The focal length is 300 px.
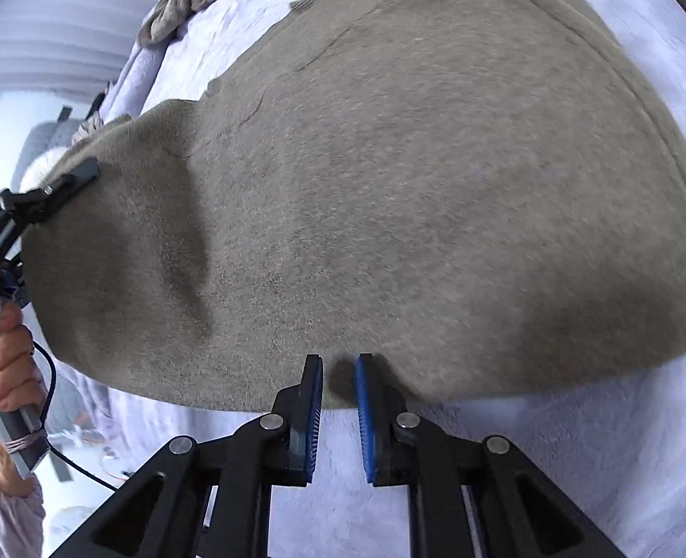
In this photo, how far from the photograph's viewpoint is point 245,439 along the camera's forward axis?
0.239 feet

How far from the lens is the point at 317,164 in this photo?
0.14 meters

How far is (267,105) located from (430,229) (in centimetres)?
12.8

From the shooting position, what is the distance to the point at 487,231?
0.355 ft

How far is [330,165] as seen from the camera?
14.1 cm

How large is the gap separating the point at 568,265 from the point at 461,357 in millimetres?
56

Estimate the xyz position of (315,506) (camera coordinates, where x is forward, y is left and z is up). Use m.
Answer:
(0.140, 0.016, -0.135)

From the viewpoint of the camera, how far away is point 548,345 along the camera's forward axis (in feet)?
0.30

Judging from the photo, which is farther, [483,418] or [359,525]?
[359,525]

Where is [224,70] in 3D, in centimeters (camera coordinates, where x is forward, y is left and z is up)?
(22.4, 11.5, 20.6)

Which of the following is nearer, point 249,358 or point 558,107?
point 558,107

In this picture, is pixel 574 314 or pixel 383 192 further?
pixel 383 192

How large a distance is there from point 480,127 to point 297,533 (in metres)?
0.26

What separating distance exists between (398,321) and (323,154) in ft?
0.29

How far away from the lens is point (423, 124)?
0.12 m

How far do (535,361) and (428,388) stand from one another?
4.6cm

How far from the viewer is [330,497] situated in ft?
0.44

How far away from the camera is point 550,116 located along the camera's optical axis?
0.293ft

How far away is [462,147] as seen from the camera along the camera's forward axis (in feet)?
0.37

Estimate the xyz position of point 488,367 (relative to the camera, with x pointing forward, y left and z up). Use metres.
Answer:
(0.103, -0.057, -0.034)

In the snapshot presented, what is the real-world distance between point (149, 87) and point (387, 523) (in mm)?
732
